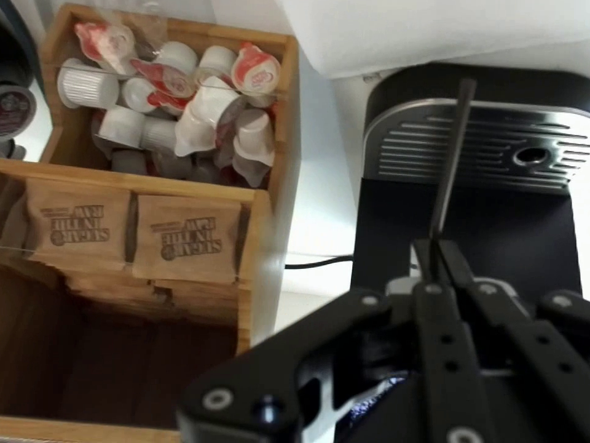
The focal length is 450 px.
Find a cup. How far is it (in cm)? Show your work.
Location: (86, 83)
Edge pixels: (79, 106), (95, 68)
Apparent span = √((95 − 79)² + (106 − 68)²) = 41 px
Real span ≈ 3.0 cm
Depth = focal length × real span ÷ apparent span = 450 × 3.0 ÷ 41 = 32.9 cm
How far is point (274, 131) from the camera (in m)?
0.356
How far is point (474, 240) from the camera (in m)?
0.403
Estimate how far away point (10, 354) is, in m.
0.302
